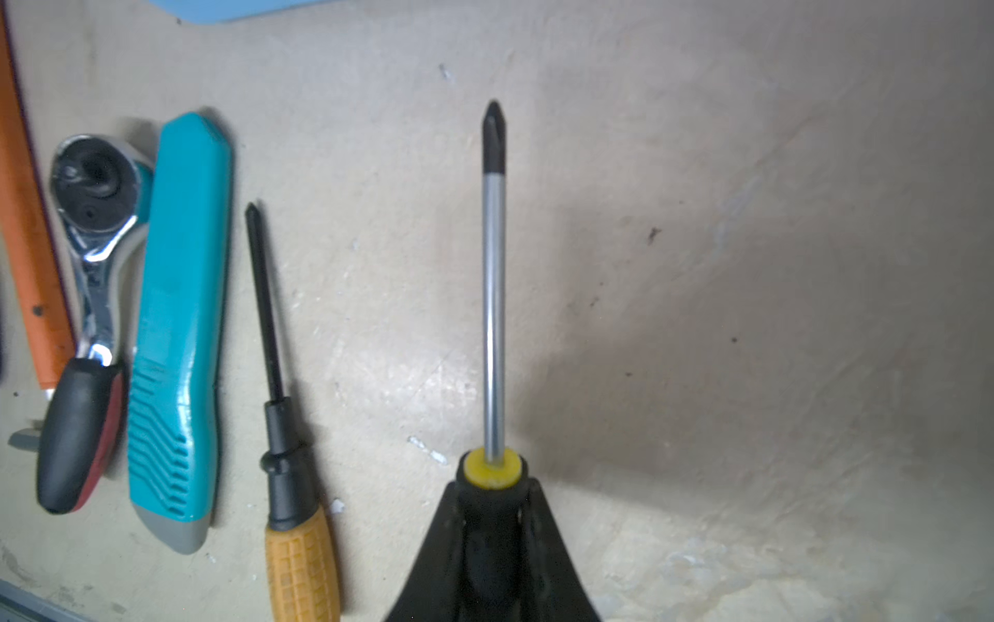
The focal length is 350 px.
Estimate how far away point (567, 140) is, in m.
0.101
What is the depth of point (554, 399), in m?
0.115
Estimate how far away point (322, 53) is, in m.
0.110
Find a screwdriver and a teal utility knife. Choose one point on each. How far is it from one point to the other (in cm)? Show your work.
Screwdriver: pixel (302, 571), depth: about 12.5 cm
Teal utility knife: pixel (171, 398), depth: about 12.8 cm
Gap across the image: about 7.6 cm
Depth gap = 12.8 - 12.5 = 0.3 cm
Straight-line distance = sqrt(gap across the image^2 + depth gap^2) = sqrt(7.6^2 + 0.3^2) = 7.6 cm
